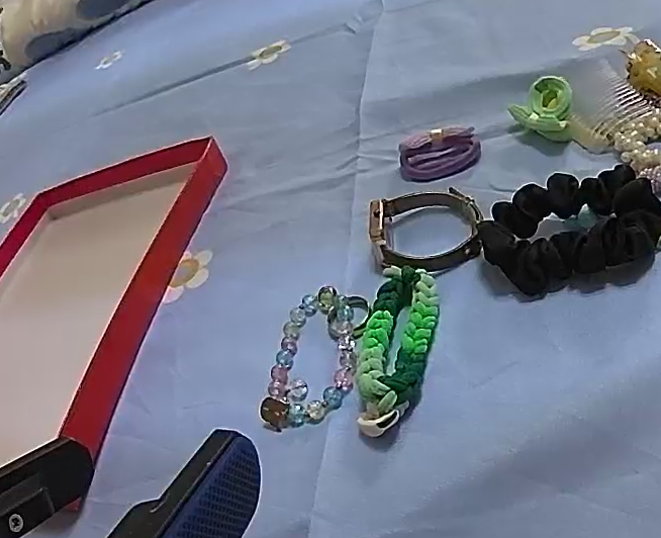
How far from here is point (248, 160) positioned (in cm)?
46.9

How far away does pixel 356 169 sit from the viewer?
401 mm

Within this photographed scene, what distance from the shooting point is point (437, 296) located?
0.294m

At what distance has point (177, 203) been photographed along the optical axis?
0.409m

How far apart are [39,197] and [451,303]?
1.412 feet

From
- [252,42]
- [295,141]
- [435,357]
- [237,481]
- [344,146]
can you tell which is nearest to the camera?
[237,481]

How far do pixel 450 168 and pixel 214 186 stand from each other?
0.182 meters

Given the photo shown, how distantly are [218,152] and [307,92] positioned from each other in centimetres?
9.8

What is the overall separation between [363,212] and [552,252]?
134 mm

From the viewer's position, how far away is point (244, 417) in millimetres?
287

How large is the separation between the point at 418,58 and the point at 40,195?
1.202 ft

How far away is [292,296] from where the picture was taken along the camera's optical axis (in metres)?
0.336

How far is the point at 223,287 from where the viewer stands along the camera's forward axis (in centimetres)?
36.6

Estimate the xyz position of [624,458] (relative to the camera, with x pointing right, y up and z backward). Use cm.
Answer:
(9.9, -6.8, -19.3)

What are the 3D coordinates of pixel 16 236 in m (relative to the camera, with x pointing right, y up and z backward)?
(-0.290, 0.027, -0.515)

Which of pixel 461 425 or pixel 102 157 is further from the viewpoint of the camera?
pixel 102 157

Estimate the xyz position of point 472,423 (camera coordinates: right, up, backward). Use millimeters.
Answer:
(54, -60, -234)

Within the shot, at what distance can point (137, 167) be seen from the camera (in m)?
0.501

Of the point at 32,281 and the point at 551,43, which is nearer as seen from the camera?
the point at 551,43

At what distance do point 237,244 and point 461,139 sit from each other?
154 mm

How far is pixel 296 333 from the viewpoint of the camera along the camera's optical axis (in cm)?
31.5

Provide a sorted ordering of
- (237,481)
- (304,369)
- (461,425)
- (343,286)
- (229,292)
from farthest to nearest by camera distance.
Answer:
(229,292)
(343,286)
(304,369)
(461,425)
(237,481)

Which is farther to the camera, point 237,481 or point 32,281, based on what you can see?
point 32,281
